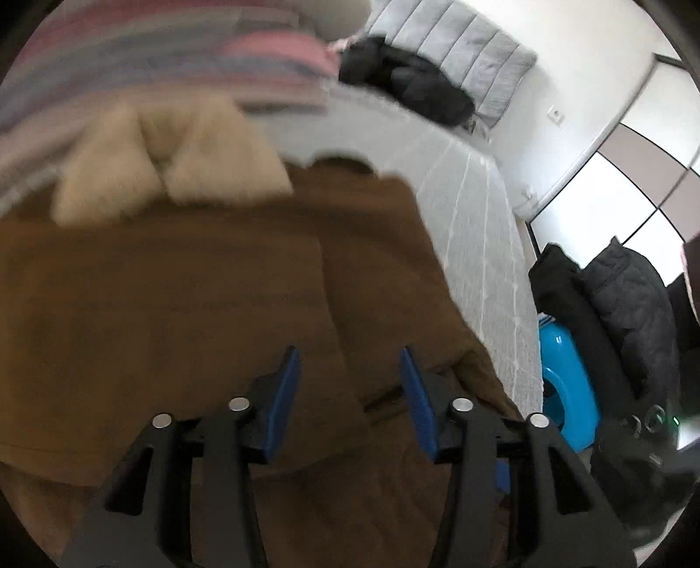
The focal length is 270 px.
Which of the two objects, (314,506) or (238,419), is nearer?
(238,419)

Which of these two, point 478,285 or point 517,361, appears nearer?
point 517,361

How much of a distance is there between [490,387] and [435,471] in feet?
0.293

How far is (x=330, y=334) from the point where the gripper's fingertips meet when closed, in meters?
0.066

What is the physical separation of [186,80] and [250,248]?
0.366m

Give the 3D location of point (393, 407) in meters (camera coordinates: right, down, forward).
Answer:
(0.035, 0.095, 0.196)

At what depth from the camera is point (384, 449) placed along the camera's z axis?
17.7 centimetres

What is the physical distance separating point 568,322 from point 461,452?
1.356ft

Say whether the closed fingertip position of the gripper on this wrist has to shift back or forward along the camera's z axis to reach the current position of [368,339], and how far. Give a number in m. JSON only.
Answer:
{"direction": "forward", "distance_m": 0.081}

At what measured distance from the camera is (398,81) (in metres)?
0.722

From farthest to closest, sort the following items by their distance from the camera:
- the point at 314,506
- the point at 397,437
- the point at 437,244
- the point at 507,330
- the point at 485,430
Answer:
1. the point at 437,244
2. the point at 507,330
3. the point at 397,437
4. the point at 314,506
5. the point at 485,430

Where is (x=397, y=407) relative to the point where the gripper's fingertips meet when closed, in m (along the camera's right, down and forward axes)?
(0.039, 0.062, 0.066)

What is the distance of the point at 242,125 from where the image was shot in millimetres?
277

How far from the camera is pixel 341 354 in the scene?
0.623 ft

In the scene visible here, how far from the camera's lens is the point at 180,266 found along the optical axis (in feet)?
0.620

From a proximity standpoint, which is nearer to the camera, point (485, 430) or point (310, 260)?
point (485, 430)

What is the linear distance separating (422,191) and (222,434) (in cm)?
48.6

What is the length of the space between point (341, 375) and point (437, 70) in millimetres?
1247

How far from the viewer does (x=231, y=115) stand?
0.274 meters

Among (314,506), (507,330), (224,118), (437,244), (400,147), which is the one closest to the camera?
(314,506)

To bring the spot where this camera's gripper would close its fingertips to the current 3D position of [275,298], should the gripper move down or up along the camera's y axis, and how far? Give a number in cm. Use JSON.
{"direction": "up", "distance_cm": 2.6}

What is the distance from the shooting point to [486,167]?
755mm

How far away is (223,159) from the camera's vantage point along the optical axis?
0.803 ft

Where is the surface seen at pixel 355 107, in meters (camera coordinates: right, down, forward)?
(0.019, -0.490, 0.627)

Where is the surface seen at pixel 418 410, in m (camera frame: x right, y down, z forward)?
(0.024, 0.044, 0.086)

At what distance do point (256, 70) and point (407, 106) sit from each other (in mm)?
614

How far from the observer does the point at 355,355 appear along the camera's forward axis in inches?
7.87
